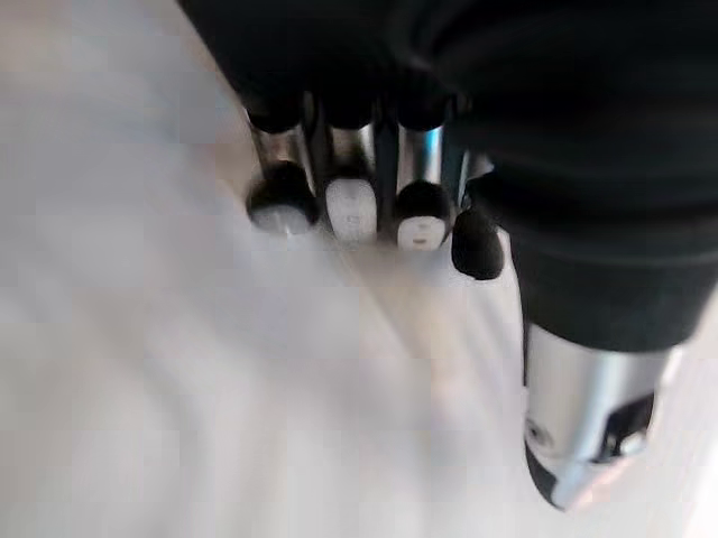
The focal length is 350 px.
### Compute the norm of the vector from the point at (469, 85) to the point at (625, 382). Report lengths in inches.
about 2.6 inches

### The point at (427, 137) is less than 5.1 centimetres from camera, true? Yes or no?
no

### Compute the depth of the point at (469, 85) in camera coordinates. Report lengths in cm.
about 6.0 centimetres

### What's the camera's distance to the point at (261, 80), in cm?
about 9.5 centimetres

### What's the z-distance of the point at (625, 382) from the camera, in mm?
about 71 millimetres

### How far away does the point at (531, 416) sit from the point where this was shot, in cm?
about 9.0 centimetres

